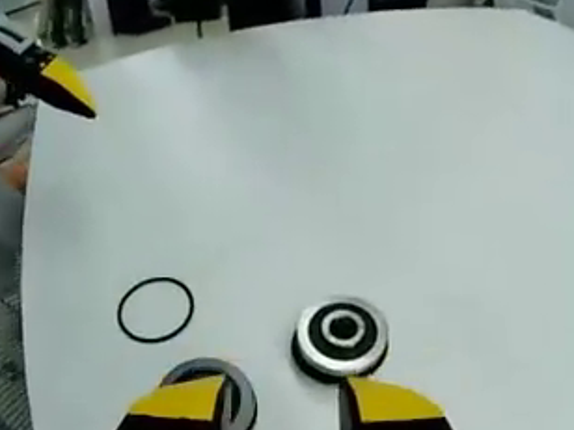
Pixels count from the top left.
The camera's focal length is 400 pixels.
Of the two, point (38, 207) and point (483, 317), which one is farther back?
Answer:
Point (38, 207)
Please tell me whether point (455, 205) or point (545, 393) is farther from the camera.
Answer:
Point (455, 205)
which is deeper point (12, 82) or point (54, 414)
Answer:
Point (12, 82)
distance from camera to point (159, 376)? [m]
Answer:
0.172 m
